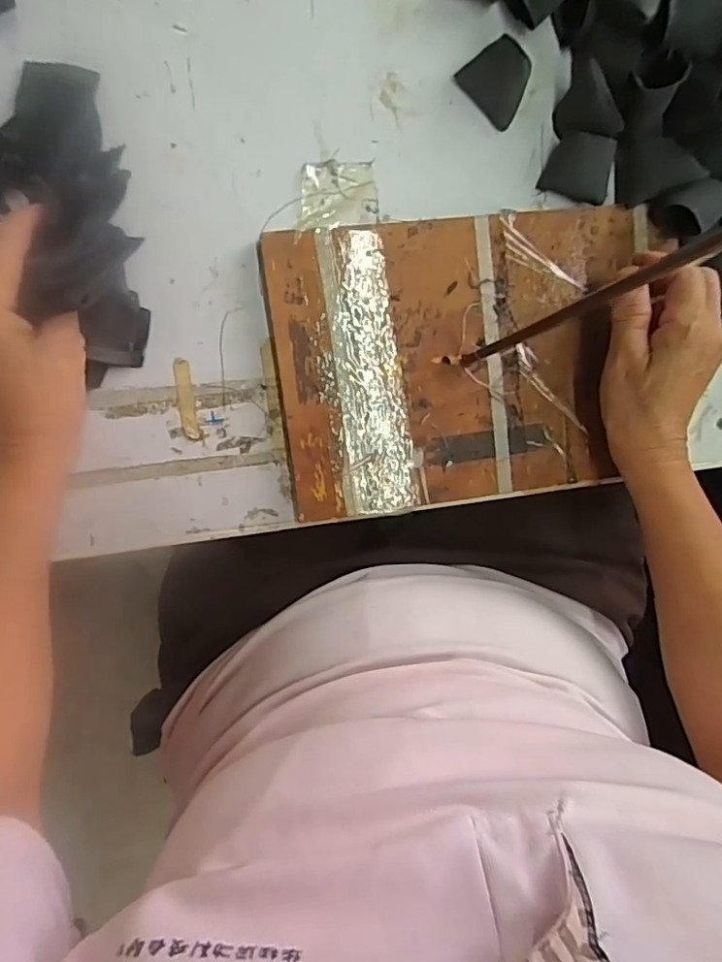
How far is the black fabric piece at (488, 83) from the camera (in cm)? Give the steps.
Edges: (460, 68), (510, 125)
Actual size ≈ 4.6 cm
Size in pixels = √((510 − 460)² + (125 − 68)²) = 76 px
Focal length ≈ 560 px
Distance from the camera = focal length × actual size ÷ size in pixels = 560 × 4.6 ÷ 76 = 33.9 cm
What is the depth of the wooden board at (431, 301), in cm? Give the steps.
Edges: (257, 241), (652, 238)
Actual size ≈ 25.2 cm
Size in pixels = √((652 − 257)² + (241 − 238)²) = 395 px
Distance from the camera = focal length × actual size ÷ size in pixels = 560 × 25.2 ÷ 395 = 35.7 cm
